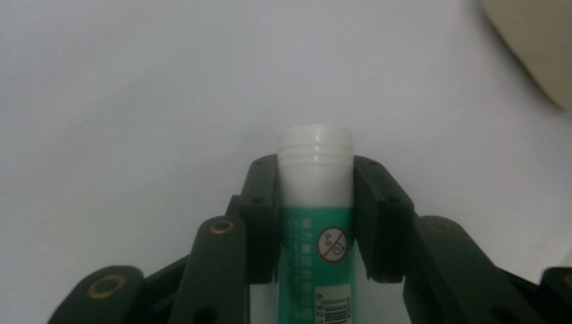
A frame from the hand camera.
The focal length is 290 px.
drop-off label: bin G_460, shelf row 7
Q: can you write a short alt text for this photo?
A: a black robot gripper holds a green and white tube with a barcode on it.
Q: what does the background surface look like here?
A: a plain, pale whitish surface
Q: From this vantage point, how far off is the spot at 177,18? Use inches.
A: 4.7
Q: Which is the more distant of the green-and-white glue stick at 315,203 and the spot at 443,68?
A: spot at 443,68
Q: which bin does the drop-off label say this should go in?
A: the label says it should go in bin G_460.
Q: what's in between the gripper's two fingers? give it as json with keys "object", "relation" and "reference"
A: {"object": "green and white tube", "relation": "between", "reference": "gripper fingers"}
